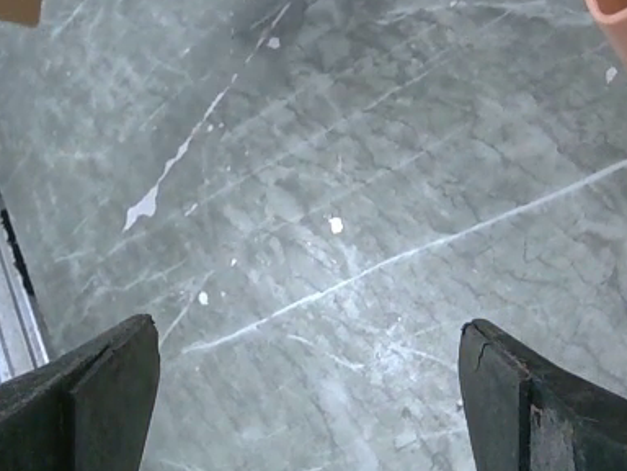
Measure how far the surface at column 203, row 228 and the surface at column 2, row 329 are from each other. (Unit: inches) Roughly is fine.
9
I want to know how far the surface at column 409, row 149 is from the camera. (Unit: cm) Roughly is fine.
28
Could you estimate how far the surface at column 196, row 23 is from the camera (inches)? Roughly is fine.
15
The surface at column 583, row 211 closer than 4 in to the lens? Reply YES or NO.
NO
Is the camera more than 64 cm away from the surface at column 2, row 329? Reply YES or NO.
NO
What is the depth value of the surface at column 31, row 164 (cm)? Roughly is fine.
49
